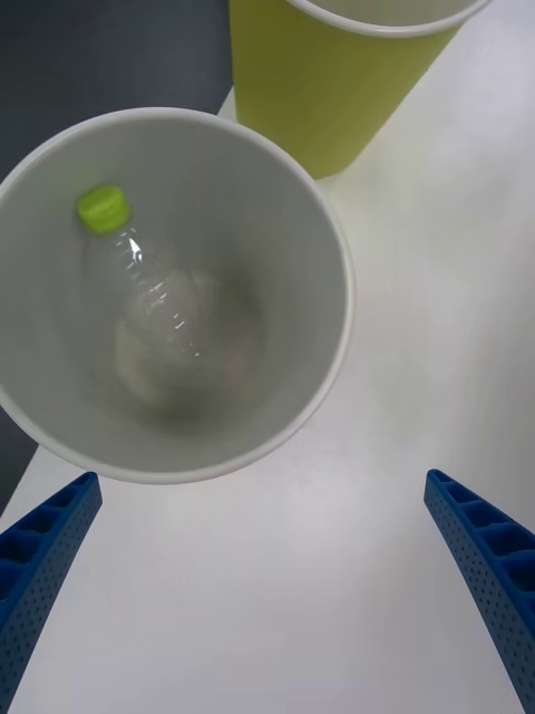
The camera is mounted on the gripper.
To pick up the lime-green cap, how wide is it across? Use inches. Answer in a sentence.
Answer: The true width of the lime-green cap is 1.3 in.
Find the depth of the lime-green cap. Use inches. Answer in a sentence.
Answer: The distance from the camera to the lime-green cap is 11.0 in.
